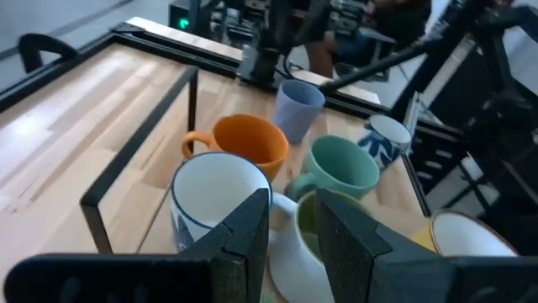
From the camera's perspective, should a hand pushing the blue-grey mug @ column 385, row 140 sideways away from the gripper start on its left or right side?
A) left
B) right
A) left
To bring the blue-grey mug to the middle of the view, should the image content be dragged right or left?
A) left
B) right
A) left
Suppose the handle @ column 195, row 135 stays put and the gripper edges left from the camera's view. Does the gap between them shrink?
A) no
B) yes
B) yes
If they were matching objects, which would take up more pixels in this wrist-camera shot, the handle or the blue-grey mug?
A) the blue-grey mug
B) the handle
B) the handle
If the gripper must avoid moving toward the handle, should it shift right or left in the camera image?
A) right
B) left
A) right
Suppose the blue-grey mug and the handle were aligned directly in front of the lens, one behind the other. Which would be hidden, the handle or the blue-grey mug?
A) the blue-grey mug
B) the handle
A) the blue-grey mug
